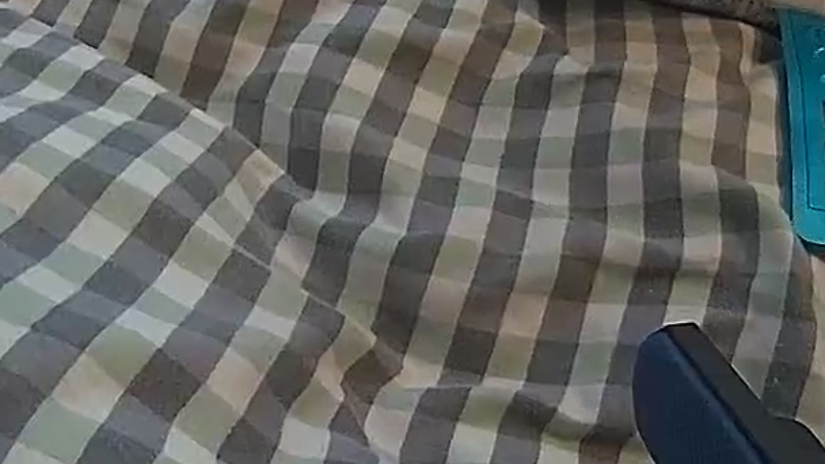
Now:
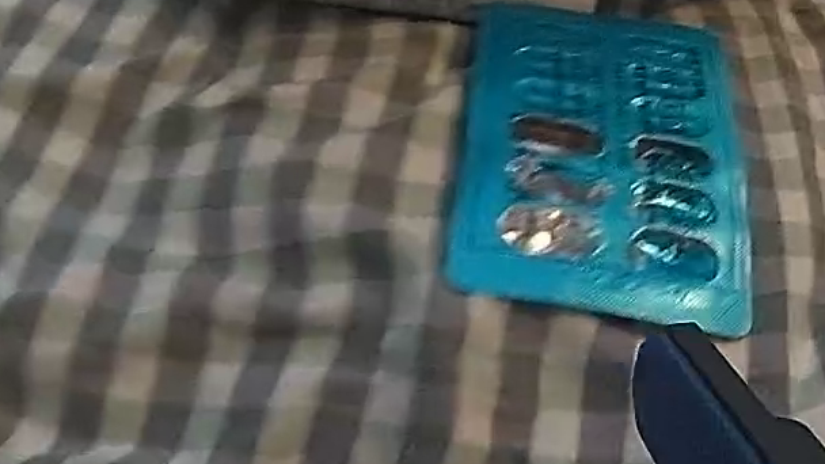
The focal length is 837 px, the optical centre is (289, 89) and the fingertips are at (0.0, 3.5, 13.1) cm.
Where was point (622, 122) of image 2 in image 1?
out of view
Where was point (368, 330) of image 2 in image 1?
[736, 276]
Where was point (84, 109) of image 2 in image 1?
[444, 69]
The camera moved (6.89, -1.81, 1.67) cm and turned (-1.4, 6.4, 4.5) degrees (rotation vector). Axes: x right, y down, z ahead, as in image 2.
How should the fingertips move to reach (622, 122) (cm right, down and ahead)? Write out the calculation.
In image 1: out of view, so can't triangulate
Depth by eye ≈ 18.7 cm
Right of the camera ≈ 7.9 cm
Down from the camera ≈ 0.8 cm
From the fingertips = (right, down, depth) − fingertips = (7.9, 0.8, 18.7) − (0.0, 3.5, 13.1) = (7.9, -2.7, 5.6) cm
Would the fingertips close on that exact spot? no
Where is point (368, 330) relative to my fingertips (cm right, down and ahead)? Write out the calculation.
In image 1: (736, 276)
Lens distortion: too large to triangulate
Depth by eye ≈ 16.1 cm
Right of the camera ≈ 1.6 cm
Down from the camera ≈ 4.8 cm
From the fingertips = (right, down, depth) − fingertips = (1.6, 4.8, 16.1) − (0.0, 3.5, 13.1) = (1.6, 1.3, 3.0) cm
Would the fingertips close on that exact spot? no
